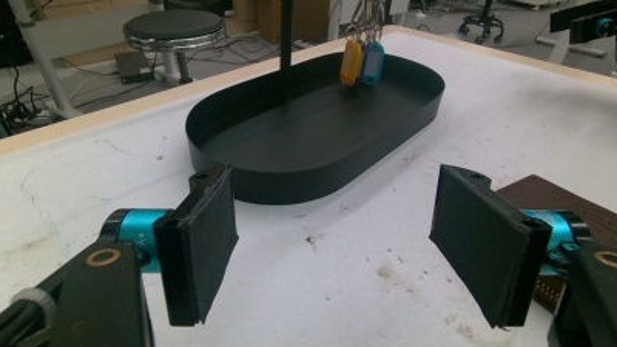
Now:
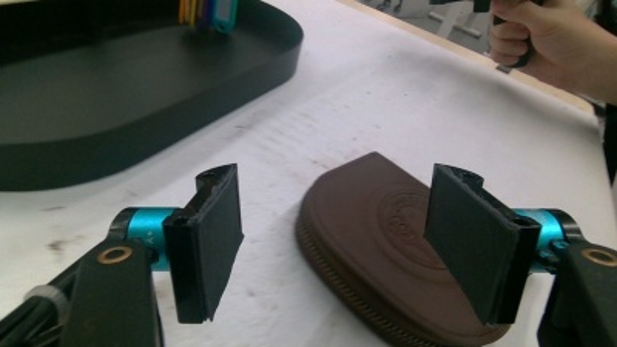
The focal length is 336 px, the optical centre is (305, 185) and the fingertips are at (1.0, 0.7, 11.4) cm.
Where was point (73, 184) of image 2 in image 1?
[306, 200]
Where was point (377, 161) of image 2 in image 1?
[537, 182]
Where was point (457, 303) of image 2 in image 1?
out of view
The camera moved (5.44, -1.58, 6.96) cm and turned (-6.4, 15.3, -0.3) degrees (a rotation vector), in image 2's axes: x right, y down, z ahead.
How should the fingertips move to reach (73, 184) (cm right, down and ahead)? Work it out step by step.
Match in image 1: (306, 200)
Lens distortion: small
Corrected for the turn = (306, 200) rotated by (6.4, -15.3, 0.3) degrees = (214, 162)
Shift in x = 214 - 73 = 141 px
Pixels from centre = 214 - 305 = -91 px
Depth = (focal length * move right - pixels from centre * move ahead) / shift = (336 * 5.44 - (-91) * 6.96) / 141 = (1827.84 - (-633.36)) / 141 = 2461.2 / 141 = 17.5 cm
Right of the camera ≈ -12.3 cm
Down from the camera ≈ 0.0 cm
Offset = (right, down, depth) - fingertips = (-12.3, 0.0, 17.5) - (1.0, 0.7, 11.4) = (-13.3, -0.7, 6.1) cm
Would the fingertips close on that exact spot? no
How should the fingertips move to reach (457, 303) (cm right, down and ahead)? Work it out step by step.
Match in image 1: out of view, so can't triangulate
Depth ≈ 14.0 cm
Right of the camera = (x - centre x) * depth / focal length = (457 - 305) * 14.0 / 336 = 6.3 cm
Down from the camera = (y - centre y) * depth / focal length = (303 - 185) * 14.0 / 336 = 4.9 cm
Offset = (right, down, depth) - fingertips = (6.3, 4.9, 14.0) - (1.0, 0.7, 11.4) = (5.3, 4.2, 2.6) cm
Would the fingertips close on that exact spot? no
